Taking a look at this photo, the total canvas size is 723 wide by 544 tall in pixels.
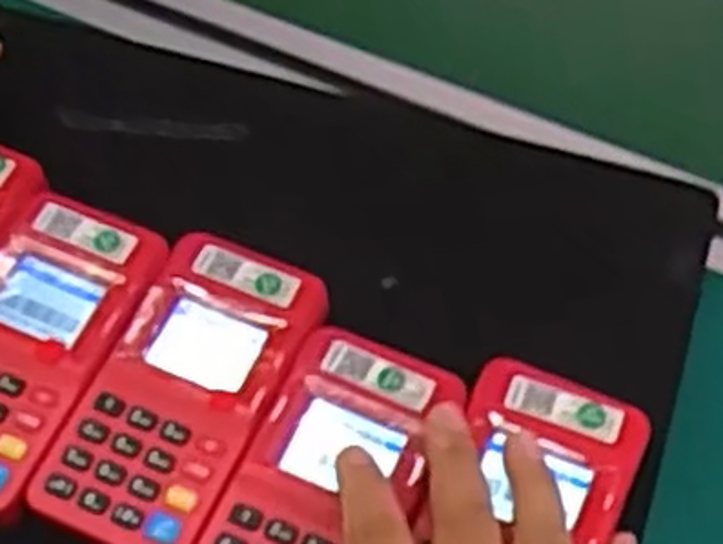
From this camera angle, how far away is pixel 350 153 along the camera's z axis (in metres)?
0.513

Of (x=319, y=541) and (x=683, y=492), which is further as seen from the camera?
(x=683, y=492)

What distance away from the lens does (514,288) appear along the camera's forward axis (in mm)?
560

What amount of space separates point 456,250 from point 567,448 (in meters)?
0.147

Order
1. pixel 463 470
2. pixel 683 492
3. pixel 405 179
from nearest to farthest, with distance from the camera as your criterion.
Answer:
pixel 463 470 → pixel 683 492 → pixel 405 179

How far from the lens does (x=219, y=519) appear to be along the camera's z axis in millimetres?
406

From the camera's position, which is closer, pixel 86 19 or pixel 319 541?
pixel 319 541

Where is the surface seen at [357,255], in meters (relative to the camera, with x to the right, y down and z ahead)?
(-0.002, -0.007, 0.564)

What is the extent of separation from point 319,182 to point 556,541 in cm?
21.0

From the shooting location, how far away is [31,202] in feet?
1.560

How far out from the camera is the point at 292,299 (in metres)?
0.454

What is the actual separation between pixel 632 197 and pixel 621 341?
83 mm

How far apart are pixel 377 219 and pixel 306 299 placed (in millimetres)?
100

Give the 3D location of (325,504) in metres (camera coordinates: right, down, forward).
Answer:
(-0.012, 0.077, 0.408)

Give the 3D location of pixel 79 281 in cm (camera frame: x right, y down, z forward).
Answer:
(-10.4, 0.3, 45.7)

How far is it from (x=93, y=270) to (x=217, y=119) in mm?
100

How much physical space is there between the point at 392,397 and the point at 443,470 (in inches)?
1.56

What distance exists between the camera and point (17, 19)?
0.560m

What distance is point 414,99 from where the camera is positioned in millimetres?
543

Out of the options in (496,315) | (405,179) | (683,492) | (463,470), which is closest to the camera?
(463,470)

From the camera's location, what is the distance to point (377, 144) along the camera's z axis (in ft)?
1.690

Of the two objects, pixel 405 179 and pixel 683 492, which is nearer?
pixel 683 492

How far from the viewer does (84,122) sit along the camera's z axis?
1.702 feet
